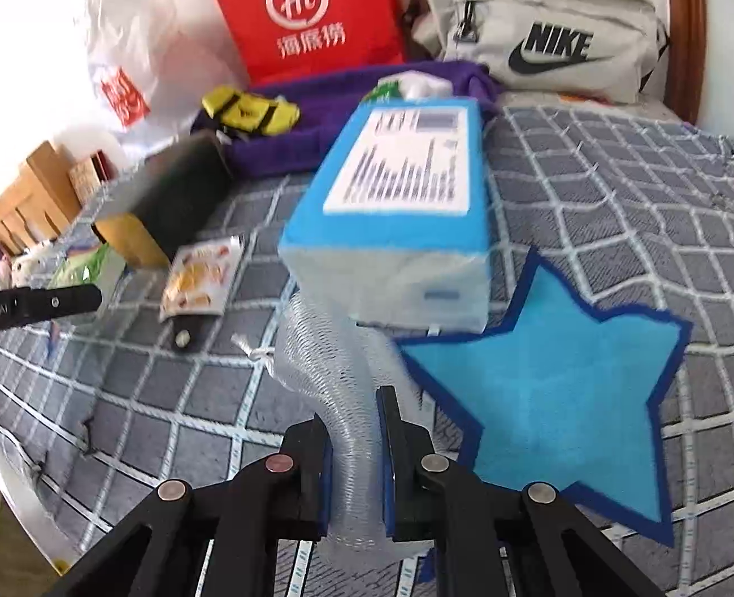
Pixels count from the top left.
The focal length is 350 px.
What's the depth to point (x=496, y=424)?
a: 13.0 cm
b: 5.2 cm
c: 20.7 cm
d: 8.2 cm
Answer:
a
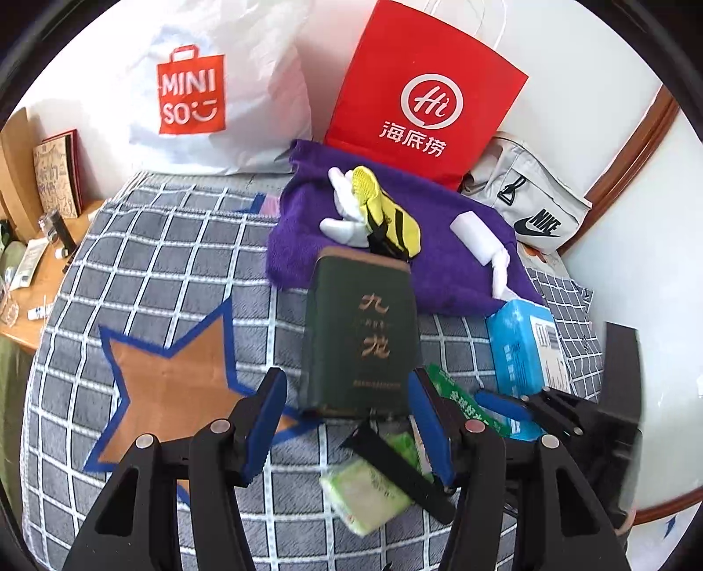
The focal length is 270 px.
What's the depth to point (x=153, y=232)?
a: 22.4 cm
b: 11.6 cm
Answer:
a
